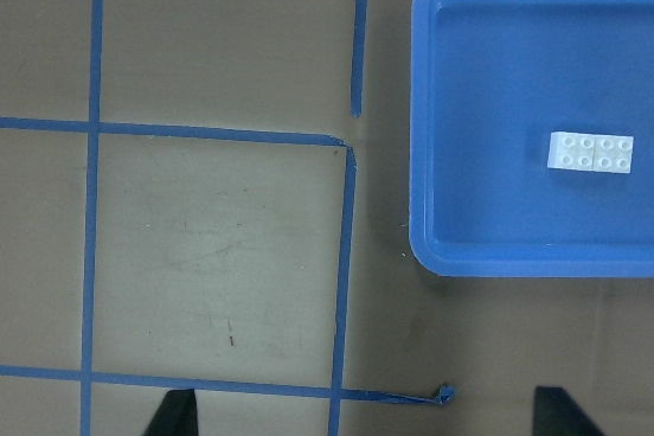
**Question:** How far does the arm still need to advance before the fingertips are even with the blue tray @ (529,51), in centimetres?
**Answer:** About 34.7 centimetres.

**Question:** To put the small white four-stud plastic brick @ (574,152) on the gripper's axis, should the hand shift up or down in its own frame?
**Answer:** It's up.

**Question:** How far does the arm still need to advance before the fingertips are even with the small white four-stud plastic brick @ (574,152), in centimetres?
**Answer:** About 32.6 centimetres.

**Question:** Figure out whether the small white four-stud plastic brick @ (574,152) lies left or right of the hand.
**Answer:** Right, judging by the image.

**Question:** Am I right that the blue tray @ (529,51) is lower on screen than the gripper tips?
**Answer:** No.

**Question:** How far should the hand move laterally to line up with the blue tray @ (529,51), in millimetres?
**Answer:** Approximately 170 millimetres right.

